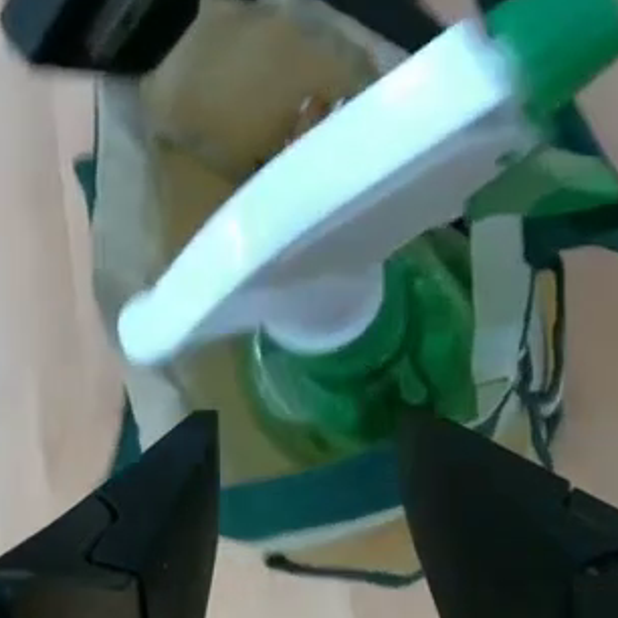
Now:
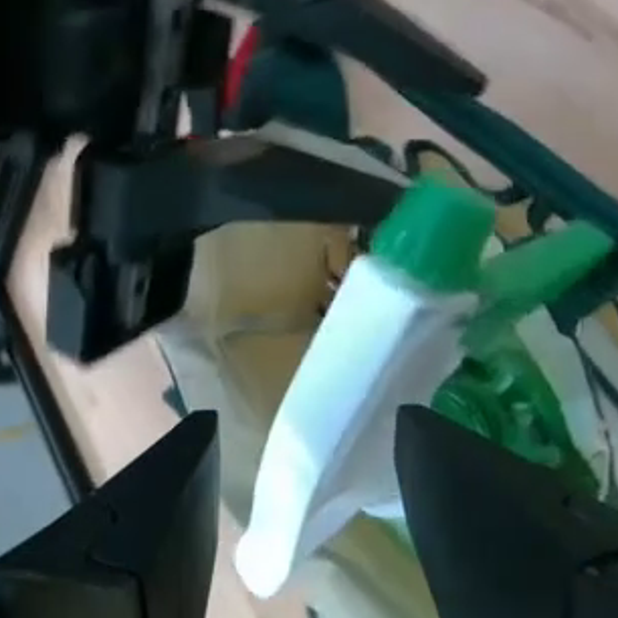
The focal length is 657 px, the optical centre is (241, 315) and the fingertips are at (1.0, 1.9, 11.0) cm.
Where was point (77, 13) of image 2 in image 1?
out of view
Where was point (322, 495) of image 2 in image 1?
[252, 281]
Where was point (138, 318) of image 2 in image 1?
[109, 52]
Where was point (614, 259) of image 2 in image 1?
[610, 212]
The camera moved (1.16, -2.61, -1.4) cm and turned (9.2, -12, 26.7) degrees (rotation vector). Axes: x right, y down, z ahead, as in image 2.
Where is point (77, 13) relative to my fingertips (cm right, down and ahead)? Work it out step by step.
Match in image 1: out of view, so can't triangulate
Depth ≈ 15.0 cm
Right of the camera = (x − centre x) × depth ÷ focal length = (77 − 241) × 15.0 ÷ 657 = -3.7 cm
Down from the camera = (y − centre y) × depth ÷ focal length = (13 − 315) × 15.0 ÷ 657 = -6.9 cm
Offset = (right, down, depth) − fingertips = (-3.7, -6.9, 15.0) − (1.0, 1.9, 11.0) = (-4.7, -8.8, 4.0) cm
Between the fingers? no
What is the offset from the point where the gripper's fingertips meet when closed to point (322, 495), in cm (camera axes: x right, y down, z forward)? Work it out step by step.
Match in image 1: (252, 281)
Lens distortion: small
Without the rotation = (252, 281) rotated by (-9.2, 12, -26.7) degrees = (395, 350)
Parallax in y = 350 − 495 = -145 px
Pixels from centre = 350 − 315 = 35 px
Depth = (focal length × move down − pixels from centre × move ahead) ÷ parallax = (657 × (-2.61) − 35 × (-1.4)) ÷ (-145) = (-1714.77 − (-49)) ÷ (-145) = -1665.77 ÷ (-145) = 11.5 cm
Right of the camera = (x − centre x) × depth ÷ focal length = (322 − 241) × 11.5 ÷ 657 = 1.4 cm
Down from the camera = (y − centre y) × depth ÷ focal length = (495 − 315) × 11.5 ÷ 657 = 3.2 cm
Offset = (right, down, depth) − fingertips = (1.4, 3.2, 11.5) − (1.0, 1.9, 11.0) = (0.4, 1.3, 0.5) cm
Between the fingers? maybe
